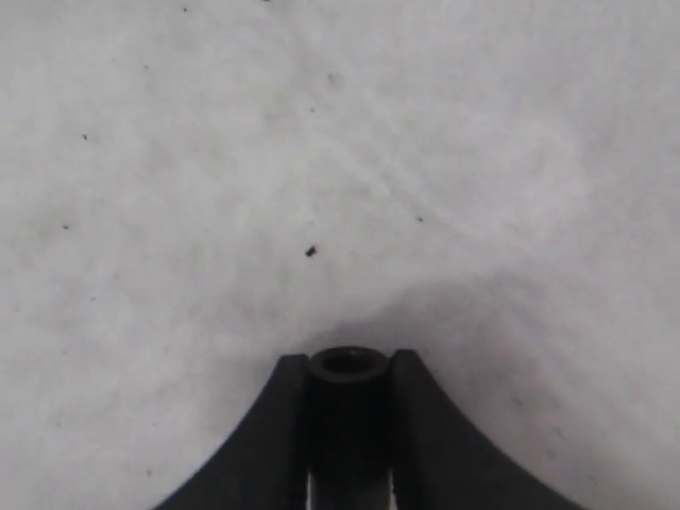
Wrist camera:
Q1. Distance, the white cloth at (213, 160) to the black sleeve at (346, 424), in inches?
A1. ~2.7in

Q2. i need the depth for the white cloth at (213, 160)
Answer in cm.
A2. ~12.7cm

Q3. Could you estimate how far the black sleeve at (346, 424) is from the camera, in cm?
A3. ~10.2cm

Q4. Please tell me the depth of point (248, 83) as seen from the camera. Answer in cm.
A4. ~12.3cm

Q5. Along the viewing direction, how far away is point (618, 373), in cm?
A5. ~13.3cm

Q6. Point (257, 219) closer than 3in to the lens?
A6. No

